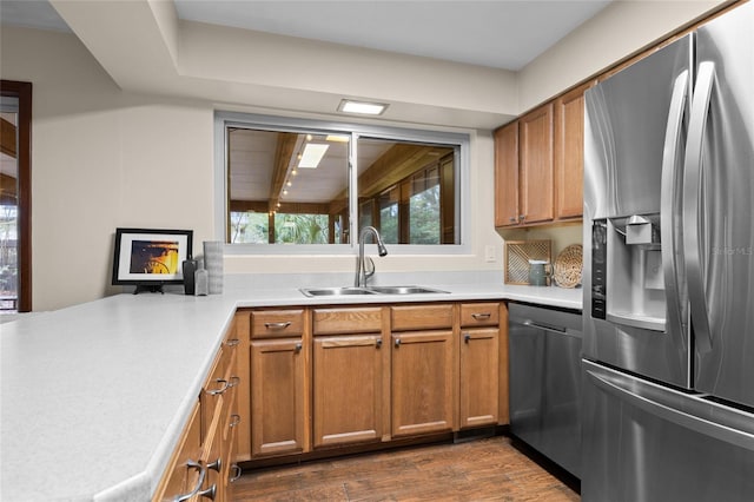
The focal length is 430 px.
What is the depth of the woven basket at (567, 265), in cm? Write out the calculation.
Edge pixels: (569, 244), (569, 288)
Real span ≈ 28.1 cm
Apparent span = 288 − 244 = 44 px
Distance from the camera = focal length × real span / apparent span = 430 × 28.1 / 44 = 274.6 cm
